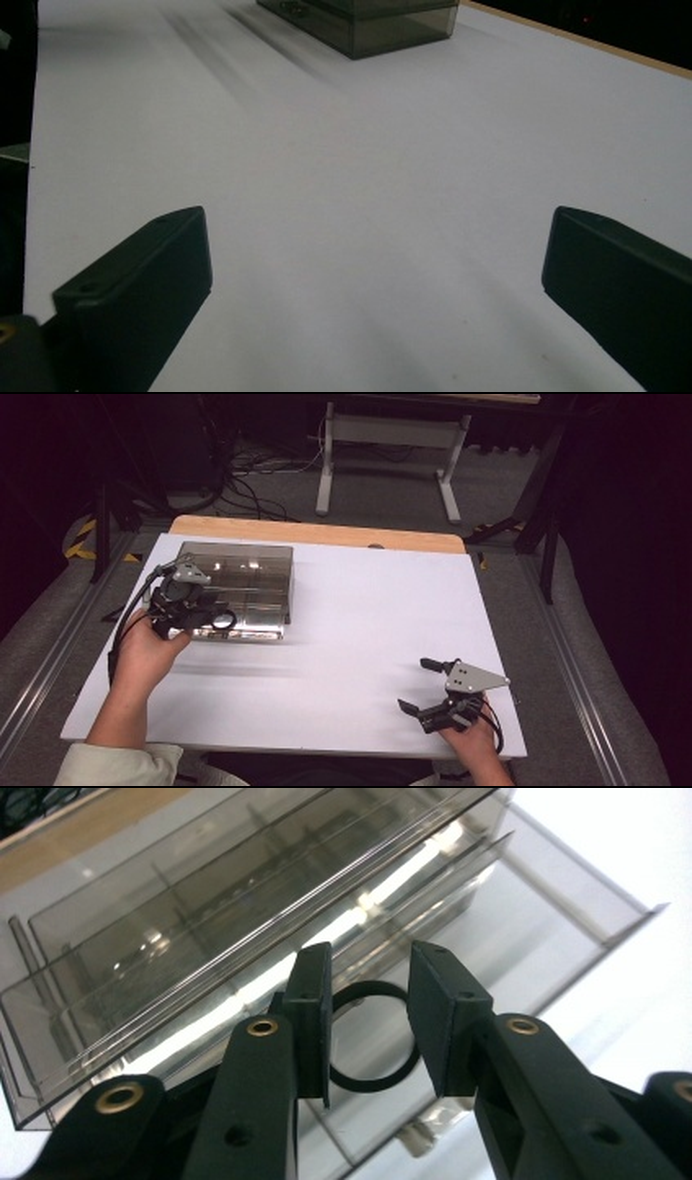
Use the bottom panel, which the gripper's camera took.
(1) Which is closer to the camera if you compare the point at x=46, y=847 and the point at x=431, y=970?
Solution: point at x=431, y=970
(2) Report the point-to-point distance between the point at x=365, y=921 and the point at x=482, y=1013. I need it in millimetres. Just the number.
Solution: 101
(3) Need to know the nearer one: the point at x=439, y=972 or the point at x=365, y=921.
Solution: point at x=439, y=972
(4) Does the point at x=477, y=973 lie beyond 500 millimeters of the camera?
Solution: No
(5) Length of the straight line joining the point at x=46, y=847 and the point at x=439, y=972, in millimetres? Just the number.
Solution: 395
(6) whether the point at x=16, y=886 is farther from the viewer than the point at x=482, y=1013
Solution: Yes
